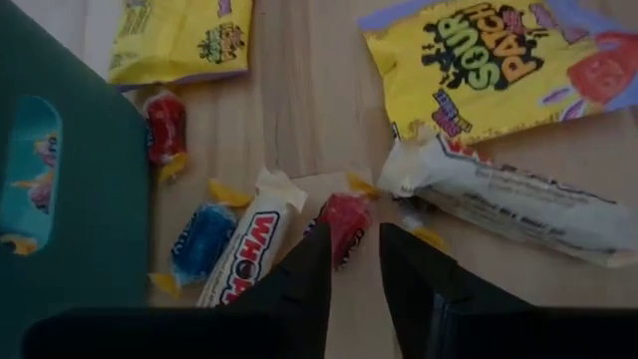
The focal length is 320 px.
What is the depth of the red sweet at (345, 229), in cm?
12.3
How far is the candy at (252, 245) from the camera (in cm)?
12.3
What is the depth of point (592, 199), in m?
0.095
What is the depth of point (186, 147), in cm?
15.6
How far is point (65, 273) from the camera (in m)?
0.099
